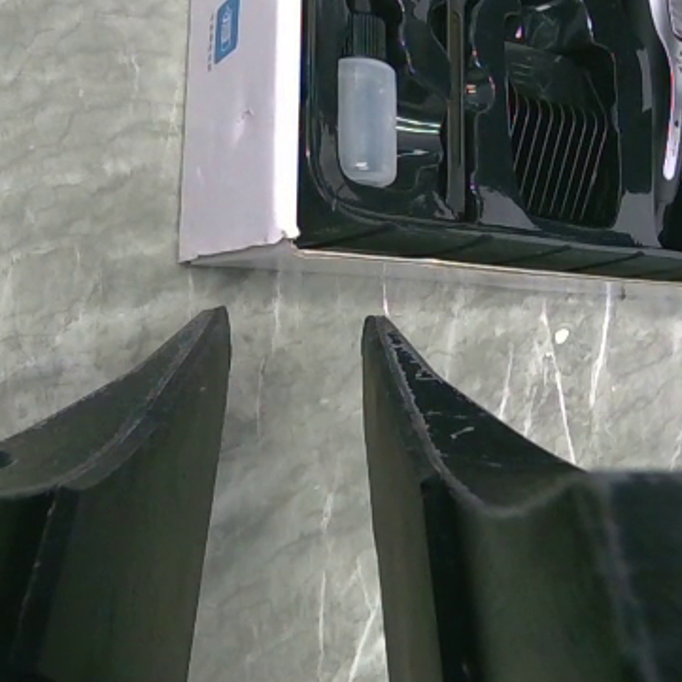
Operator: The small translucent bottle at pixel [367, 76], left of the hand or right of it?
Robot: Easy: right.
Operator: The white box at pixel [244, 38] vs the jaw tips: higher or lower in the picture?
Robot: In the picture, the white box at pixel [244, 38] appears higher than the jaw tips.
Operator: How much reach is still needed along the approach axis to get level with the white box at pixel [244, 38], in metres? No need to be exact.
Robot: Roughly 0.07 m.
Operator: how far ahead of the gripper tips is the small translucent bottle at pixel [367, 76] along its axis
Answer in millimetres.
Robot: About 69 mm, forward only.
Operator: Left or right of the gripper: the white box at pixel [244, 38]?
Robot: I'd say left.
